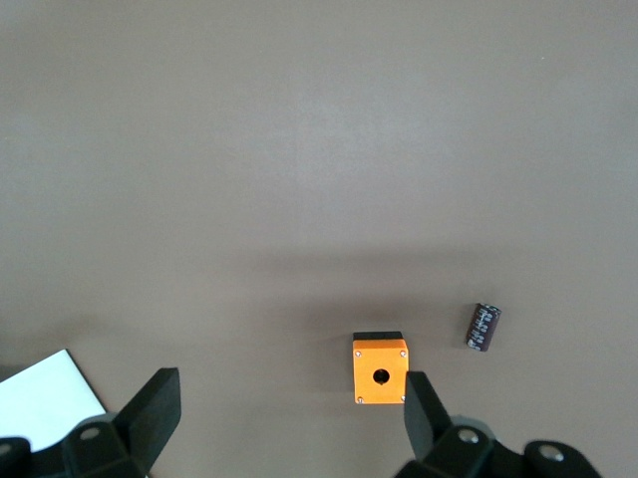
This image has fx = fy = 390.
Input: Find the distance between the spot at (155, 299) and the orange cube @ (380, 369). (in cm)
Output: 35.1 centimetres
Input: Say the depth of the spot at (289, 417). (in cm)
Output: 59.6 centimetres
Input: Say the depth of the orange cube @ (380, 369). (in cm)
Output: 52.8 centimetres
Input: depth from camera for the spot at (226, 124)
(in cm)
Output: 54.3 centimetres
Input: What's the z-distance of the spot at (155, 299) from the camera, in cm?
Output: 58.6 centimetres
